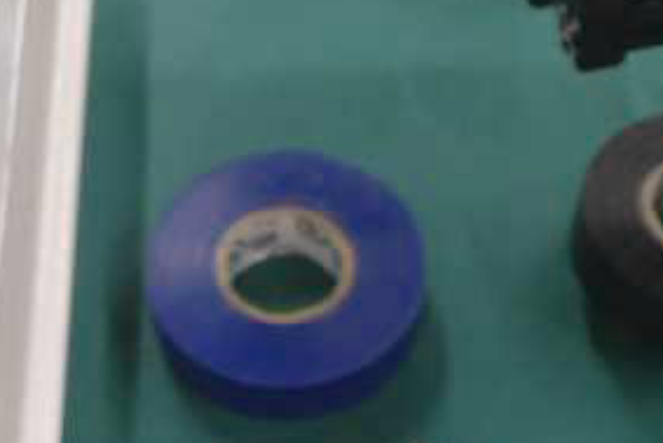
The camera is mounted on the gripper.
Jaw opening for the blue tape roll @ (305, 364)?
I'd say 7.2 centimeters.
How far from the camera would you say the blue tape roll @ (305, 364) is?
Estimated at 38.3 centimeters.
